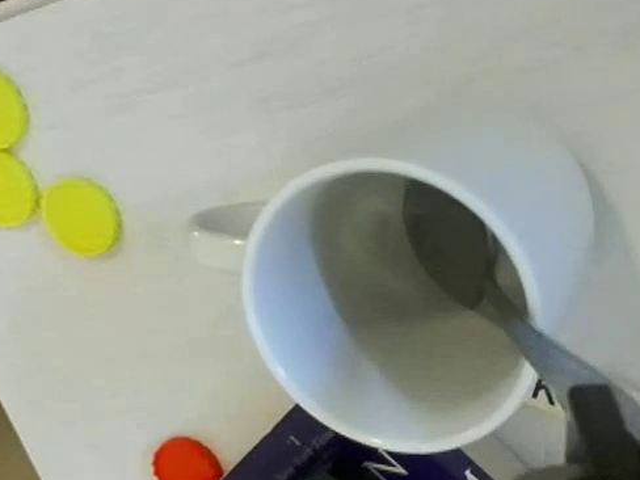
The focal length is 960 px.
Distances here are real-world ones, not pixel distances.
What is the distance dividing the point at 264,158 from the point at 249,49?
0.04 meters

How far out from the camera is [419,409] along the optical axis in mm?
264

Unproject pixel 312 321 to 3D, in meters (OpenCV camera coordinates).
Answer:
(-0.002, 0.024, 0.277)

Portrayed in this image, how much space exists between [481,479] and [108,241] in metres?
0.18

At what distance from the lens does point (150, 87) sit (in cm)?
37.6

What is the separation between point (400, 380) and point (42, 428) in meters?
0.25

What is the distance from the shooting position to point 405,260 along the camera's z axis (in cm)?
32.4

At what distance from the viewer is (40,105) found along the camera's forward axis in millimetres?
402

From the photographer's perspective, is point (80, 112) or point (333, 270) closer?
point (333, 270)

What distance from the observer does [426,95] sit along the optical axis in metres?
0.33

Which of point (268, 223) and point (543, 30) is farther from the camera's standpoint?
point (543, 30)

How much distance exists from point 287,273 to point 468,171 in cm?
6.2

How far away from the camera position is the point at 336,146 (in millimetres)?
349

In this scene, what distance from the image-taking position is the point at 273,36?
347 mm

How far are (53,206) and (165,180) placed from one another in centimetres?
5.5

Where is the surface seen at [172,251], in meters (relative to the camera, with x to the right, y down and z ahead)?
(-0.057, 0.005, 0.397)

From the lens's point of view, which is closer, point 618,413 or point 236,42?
point 618,413

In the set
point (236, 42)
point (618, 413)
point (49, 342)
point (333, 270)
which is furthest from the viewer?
point (49, 342)

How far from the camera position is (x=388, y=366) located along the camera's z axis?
0.925 ft

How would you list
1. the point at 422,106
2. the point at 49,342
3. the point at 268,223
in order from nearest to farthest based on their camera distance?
the point at 268,223, the point at 422,106, the point at 49,342

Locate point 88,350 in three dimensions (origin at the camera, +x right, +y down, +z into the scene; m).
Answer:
(-0.099, 0.049, 0.436)

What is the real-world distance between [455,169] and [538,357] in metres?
0.05

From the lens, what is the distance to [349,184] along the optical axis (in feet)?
0.86
